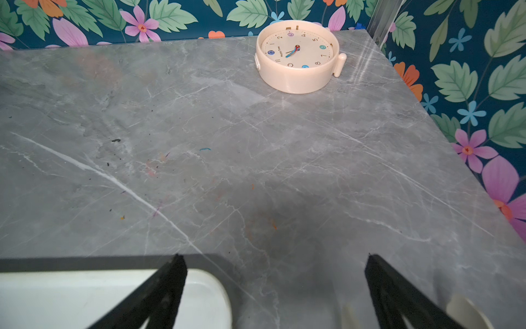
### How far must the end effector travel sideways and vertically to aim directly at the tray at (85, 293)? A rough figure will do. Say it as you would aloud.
Fifteen centimetres left / seven centimetres down.

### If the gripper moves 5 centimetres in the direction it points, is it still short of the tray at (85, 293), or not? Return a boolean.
False

